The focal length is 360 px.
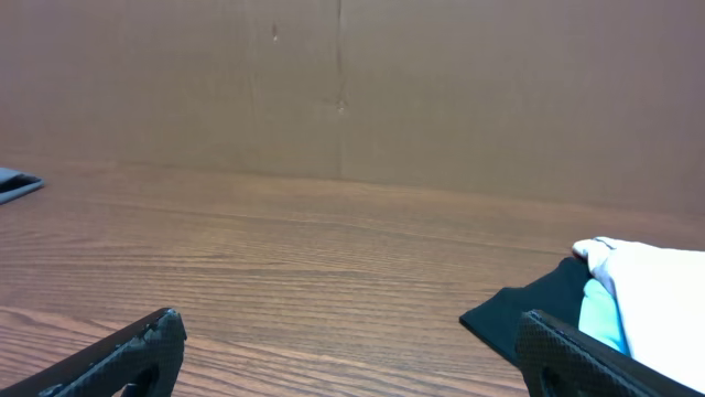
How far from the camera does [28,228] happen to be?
0.484 m

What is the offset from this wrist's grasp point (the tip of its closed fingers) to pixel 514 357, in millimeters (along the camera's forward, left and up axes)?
(210, -142, -103)

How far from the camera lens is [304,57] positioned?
0.557 meters

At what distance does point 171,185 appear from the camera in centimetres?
62.0

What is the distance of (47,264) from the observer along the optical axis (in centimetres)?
41.6

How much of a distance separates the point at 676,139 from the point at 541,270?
0.326 meters

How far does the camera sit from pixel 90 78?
24.77 inches

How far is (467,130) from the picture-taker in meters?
0.568

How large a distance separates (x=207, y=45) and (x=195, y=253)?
0.340 meters

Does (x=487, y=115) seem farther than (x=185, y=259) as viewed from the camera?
Yes

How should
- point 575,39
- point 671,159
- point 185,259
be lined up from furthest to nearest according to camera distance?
point 671,159 → point 575,39 → point 185,259

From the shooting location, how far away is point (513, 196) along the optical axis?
60.4 centimetres

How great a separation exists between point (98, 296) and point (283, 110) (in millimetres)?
371

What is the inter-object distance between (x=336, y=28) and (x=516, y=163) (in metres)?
0.354

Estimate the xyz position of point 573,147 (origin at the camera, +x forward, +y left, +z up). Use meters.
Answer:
(0.553, -0.349, 0.078)

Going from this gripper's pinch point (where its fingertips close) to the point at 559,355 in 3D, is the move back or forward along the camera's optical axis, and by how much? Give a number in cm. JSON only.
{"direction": "back", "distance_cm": 1.8}

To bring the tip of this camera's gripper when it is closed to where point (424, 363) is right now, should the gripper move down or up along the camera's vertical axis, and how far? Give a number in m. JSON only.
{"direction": "down", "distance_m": 0.106}

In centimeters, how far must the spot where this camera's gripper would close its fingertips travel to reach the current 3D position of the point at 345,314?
26.9

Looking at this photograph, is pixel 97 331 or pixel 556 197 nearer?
pixel 97 331

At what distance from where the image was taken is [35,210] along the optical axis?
533 mm

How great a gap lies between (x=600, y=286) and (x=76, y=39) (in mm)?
833

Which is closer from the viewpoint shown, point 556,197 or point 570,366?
point 570,366

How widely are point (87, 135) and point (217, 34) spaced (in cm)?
35.1

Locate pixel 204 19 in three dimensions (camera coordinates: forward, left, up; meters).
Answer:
(0.554, 0.226, 0.277)

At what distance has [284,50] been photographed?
1.824 feet

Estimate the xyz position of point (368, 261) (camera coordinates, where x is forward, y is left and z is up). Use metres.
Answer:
(0.432, -0.023, -0.078)

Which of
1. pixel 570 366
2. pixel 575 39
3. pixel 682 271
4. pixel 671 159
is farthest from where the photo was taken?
pixel 671 159
